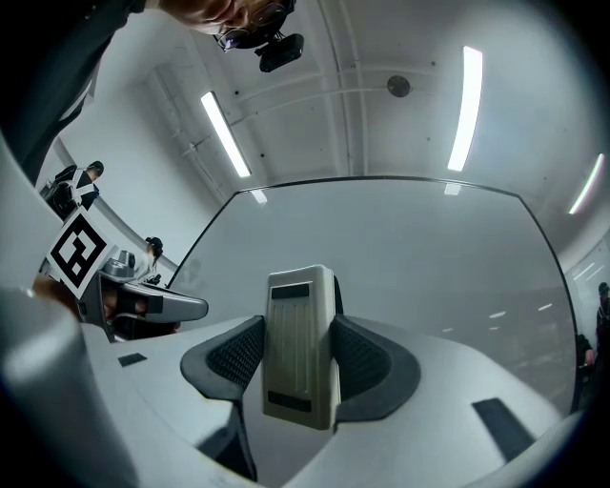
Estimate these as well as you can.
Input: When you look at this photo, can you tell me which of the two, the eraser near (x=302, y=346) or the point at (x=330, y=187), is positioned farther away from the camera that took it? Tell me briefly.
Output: Looks like the point at (x=330, y=187).
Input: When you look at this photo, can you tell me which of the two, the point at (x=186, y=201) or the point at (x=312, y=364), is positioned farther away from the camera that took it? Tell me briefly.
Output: Looks like the point at (x=186, y=201).
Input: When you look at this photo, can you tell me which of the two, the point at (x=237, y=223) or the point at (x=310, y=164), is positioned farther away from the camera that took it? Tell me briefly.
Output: Looks like the point at (x=310, y=164).
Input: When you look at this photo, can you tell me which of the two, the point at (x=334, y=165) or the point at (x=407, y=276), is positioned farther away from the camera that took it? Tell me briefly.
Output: Looks like the point at (x=334, y=165).
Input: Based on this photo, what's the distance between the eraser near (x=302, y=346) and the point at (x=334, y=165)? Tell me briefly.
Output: Around 225.0 cm, point to point.
